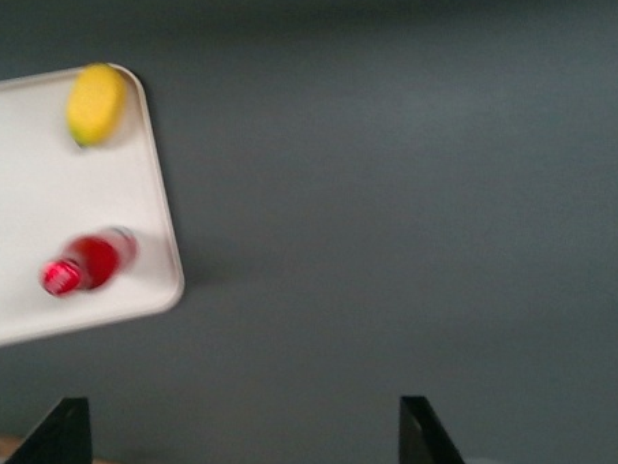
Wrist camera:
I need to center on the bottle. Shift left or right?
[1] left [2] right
1
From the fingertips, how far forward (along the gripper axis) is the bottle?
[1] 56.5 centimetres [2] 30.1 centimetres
2
